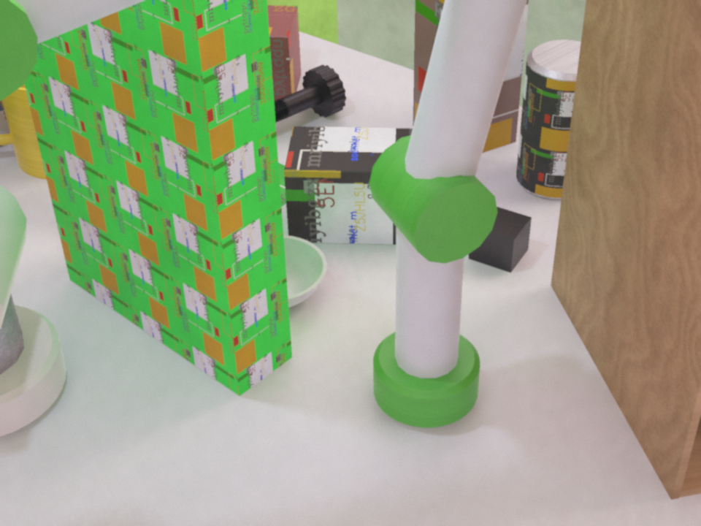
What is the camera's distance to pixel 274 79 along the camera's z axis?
104.5 cm

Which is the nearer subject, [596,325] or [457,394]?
[457,394]

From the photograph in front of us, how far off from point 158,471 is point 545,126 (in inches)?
16.53

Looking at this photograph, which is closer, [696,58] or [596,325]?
[696,58]

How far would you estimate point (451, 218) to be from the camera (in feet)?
2.047

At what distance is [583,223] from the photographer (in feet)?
2.474

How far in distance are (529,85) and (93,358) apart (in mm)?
407

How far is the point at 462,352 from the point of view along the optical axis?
2.405 ft

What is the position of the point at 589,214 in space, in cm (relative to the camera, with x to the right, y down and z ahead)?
(16.4, -3.3, 74.1)

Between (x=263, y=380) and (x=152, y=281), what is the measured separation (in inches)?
4.14

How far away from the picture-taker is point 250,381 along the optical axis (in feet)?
2.477

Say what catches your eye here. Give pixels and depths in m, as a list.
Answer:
- bolt (314, 95): 1.022 m

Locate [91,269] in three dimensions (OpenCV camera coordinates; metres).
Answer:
(-0.196, 0.005, 0.819)

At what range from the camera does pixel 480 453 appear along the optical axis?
708 millimetres

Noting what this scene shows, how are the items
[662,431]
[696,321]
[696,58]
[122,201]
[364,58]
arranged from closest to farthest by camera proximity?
[696,58] → [696,321] → [662,431] → [122,201] → [364,58]

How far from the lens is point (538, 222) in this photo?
90.7 centimetres

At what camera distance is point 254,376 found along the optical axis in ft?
2.480

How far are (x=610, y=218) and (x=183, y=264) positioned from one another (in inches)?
11.11
